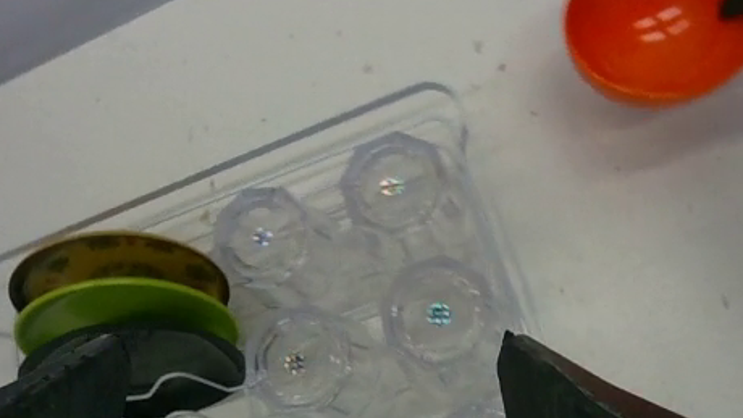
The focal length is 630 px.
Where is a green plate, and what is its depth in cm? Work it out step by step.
Location: (109, 300)
Edges: (19, 317), (225, 308)
Apparent size = √((225 - 19)² + (317 - 308)²) = 206 px
Physical size ≈ 12.8 cm
Distance = focal length · physical size / apparent size = 630 · 12.8 / 206 = 39.1 cm
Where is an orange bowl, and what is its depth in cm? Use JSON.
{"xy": [650, 42], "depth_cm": 43.2}
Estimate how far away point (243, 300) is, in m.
0.496
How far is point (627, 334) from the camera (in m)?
0.420
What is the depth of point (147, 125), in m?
0.577
